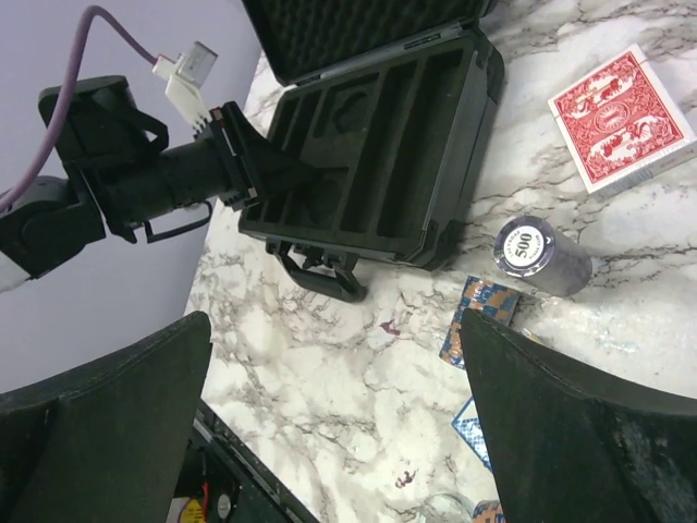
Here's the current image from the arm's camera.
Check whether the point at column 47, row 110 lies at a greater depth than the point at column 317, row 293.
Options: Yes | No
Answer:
No
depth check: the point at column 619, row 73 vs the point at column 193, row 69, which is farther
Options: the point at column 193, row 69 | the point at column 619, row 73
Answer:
the point at column 193, row 69
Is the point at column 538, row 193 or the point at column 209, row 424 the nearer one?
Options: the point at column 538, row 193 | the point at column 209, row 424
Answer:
the point at column 538, row 193
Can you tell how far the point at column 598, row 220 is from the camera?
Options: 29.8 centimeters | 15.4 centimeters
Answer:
29.8 centimeters
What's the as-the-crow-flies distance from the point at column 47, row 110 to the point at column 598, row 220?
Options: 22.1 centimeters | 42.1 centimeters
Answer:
42.1 centimeters
